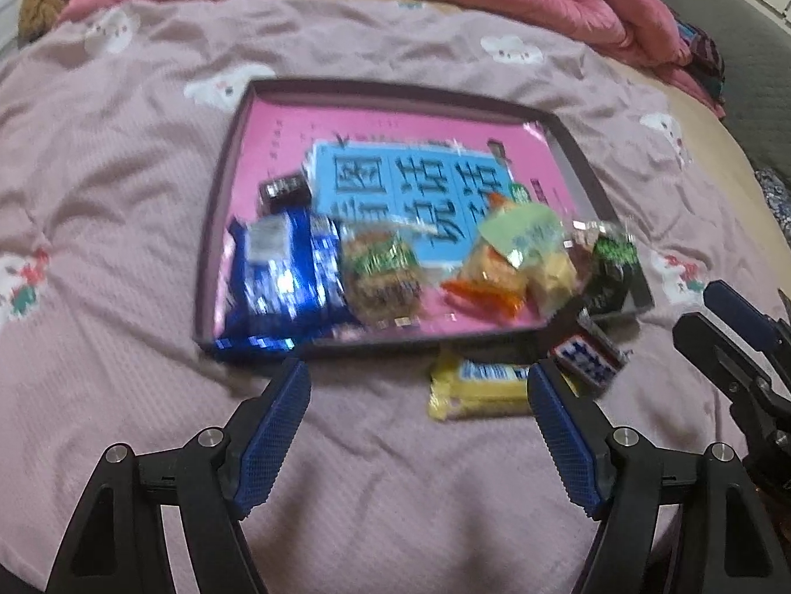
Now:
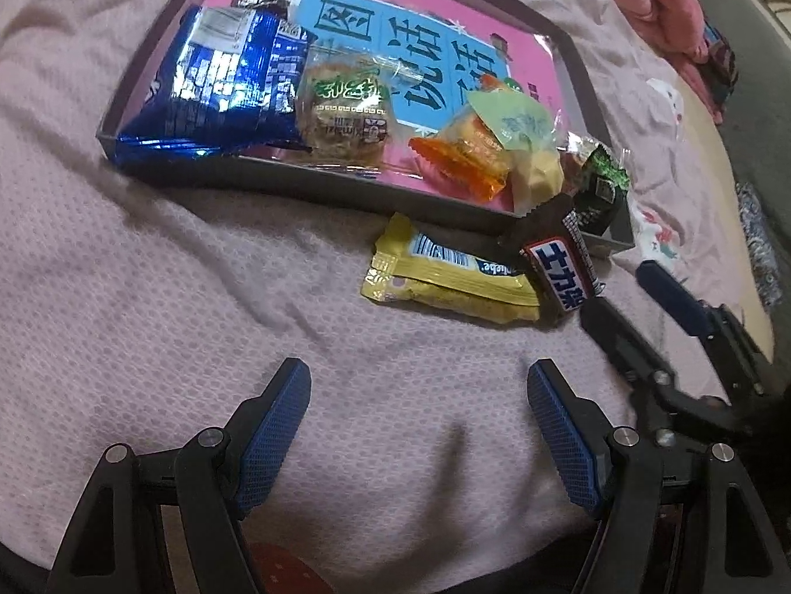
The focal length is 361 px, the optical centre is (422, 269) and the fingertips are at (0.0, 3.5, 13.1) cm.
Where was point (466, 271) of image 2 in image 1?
[506, 382]
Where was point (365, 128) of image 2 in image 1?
[402, 292]
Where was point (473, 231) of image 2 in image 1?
[506, 342]
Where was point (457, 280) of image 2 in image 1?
[501, 390]
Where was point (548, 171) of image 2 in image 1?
[560, 274]
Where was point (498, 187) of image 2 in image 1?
[520, 303]
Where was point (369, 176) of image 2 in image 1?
[415, 328]
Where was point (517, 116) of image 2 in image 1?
[524, 233]
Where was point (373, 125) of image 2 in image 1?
[407, 288]
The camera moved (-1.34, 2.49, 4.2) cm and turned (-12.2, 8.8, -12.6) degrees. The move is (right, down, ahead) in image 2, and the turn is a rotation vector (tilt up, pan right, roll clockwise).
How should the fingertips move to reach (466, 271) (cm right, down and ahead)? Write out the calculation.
In image 1: (506, 382)
Lens distortion: too large to triangulate
Depth: about 16.1 cm
Right of the camera = (x - centre x) * depth / focal length = (466 - 422) * 16.1 / 361 = 2.0 cm
Down from the camera = (y - centre y) * depth / focal length = (271 - 269) * 16.1 / 361 = 0.1 cm
Offset = (right, down, depth) - fingertips = (2.0, 0.1, 16.1) - (0.0, 3.5, 13.1) = (2.0, -3.4, 3.0) cm
Between the fingers? no
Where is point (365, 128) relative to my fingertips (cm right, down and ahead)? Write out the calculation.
In image 1: (402, 292)
Lens distortion: too large to triangulate
Depth: about 14.0 cm
Right of the camera: about -2.4 cm
Down from the camera: about -5.8 cm
Offset = (right, down, depth) - fingertips = (-2.4, -5.8, 14.0) - (0.0, 3.5, 13.1) = (-2.4, -9.3, 0.9) cm
Between the fingers? no
